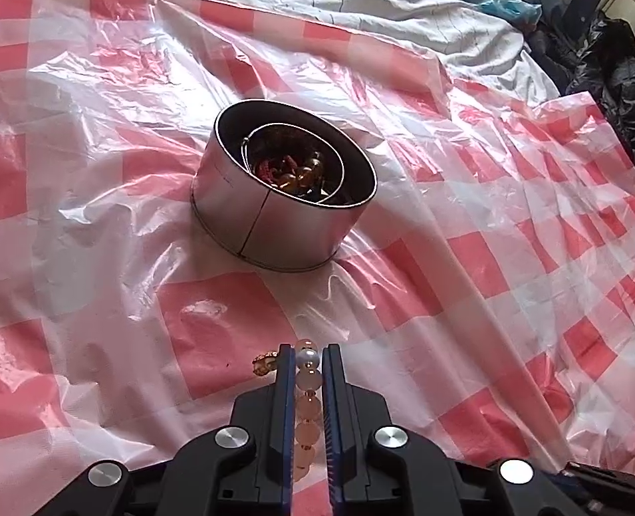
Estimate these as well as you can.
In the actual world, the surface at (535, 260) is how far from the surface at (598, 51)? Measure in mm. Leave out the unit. 841
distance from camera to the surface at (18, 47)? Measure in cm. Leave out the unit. 20.7
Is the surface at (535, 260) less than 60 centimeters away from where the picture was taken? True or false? true
